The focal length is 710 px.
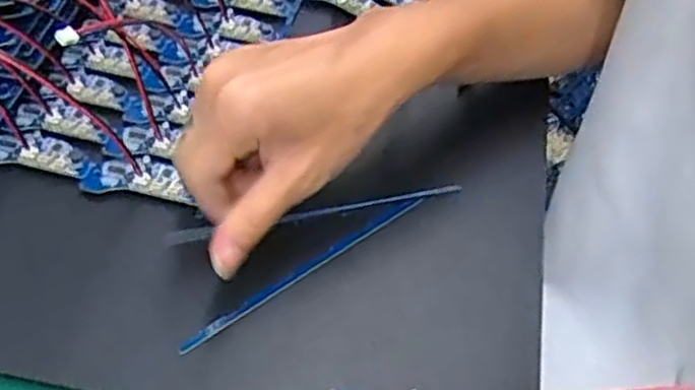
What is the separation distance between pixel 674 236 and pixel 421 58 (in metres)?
0.17

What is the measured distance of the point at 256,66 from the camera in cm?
31.4

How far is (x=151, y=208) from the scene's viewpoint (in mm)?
377

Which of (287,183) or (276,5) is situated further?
(276,5)

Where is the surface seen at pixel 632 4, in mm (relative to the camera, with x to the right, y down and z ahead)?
(135, -91, 337)

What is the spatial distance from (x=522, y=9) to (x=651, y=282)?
166 mm

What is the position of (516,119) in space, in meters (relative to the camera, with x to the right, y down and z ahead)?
(0.102, -0.045, 0.427)

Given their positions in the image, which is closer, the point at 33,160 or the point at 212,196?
the point at 212,196

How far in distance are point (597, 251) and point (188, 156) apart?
24.3 cm

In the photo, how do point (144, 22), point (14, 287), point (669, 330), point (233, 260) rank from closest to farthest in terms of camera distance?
point (233, 260), point (14, 287), point (669, 330), point (144, 22)

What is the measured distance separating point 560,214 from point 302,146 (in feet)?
0.61

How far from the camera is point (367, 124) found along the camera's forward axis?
1.073 ft

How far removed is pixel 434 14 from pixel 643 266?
18.3 centimetres

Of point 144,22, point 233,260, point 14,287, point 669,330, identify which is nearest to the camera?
point 233,260

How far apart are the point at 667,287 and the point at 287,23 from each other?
28.2 centimetres

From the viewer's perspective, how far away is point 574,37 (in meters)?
0.40

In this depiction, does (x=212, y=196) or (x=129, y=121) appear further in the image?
(x=129, y=121)

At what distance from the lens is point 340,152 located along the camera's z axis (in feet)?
1.07

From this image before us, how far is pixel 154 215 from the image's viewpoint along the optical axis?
0.38 m

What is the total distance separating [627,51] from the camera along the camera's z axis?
35.0cm

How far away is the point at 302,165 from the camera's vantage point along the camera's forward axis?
12.63 inches

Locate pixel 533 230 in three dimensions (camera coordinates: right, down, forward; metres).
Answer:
(0.100, 0.019, 0.380)

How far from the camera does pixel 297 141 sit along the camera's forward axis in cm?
31.6
